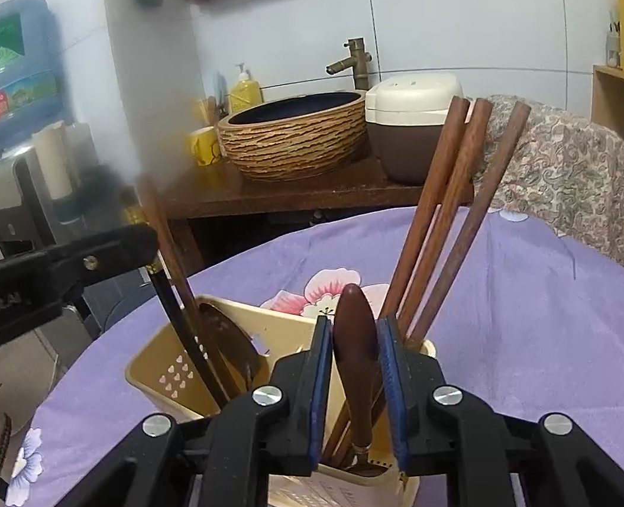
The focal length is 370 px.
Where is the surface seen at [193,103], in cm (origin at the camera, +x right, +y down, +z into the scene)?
(-39.5, -47.7, 106.6)

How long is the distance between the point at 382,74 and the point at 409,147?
0.505 m

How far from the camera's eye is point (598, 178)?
54.1 cm

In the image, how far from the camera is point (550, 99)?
863 mm

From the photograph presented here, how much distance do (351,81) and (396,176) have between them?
504mm

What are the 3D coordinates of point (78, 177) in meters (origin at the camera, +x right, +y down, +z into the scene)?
(-0.568, -0.170, 0.730)

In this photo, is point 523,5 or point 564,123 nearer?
point 564,123

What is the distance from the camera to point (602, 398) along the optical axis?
218mm

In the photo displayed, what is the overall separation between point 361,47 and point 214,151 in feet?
1.735

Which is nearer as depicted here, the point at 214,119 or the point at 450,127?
the point at 450,127

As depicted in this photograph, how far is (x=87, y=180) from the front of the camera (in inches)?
30.21

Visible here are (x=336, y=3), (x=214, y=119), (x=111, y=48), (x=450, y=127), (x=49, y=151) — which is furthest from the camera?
(x=214, y=119)

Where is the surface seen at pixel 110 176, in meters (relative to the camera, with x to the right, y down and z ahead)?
(-0.537, -0.192, 0.841)

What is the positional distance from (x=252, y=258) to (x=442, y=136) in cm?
41.0

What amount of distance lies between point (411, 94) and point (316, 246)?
308 millimetres

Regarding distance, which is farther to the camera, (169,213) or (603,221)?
(169,213)

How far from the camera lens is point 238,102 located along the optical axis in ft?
3.422

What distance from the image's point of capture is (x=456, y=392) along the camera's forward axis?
0.078 m

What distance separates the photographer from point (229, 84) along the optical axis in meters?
1.089

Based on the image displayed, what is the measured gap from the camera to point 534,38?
2.550 feet

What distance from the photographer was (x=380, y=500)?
0.393 feet

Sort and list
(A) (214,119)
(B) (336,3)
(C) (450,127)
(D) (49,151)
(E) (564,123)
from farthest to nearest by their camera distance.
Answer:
(A) (214,119) > (B) (336,3) > (D) (49,151) > (E) (564,123) > (C) (450,127)

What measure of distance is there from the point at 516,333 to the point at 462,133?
0.264m
